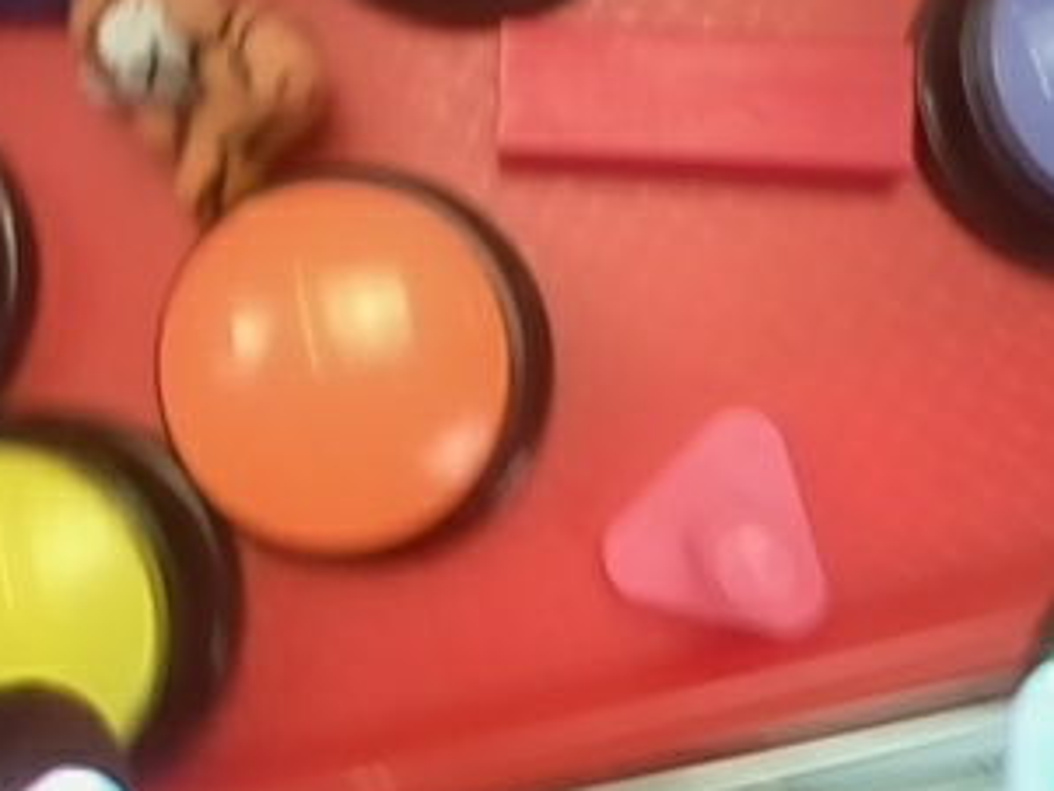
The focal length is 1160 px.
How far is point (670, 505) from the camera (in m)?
0.26
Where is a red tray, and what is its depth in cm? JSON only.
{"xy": [1003, 432], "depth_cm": 26.5}
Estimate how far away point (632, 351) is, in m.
0.27
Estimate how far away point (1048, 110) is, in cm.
23.7
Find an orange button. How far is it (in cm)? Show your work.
Position in the image: (341, 344)
Edges: (350, 176), (350, 554)
Apparent size = 554 − 176 = 378 px
True size ≈ 7.8 cm
Depth = focal length × true size / apparent size = 1160 × 7.8 / 378 = 23.9 cm
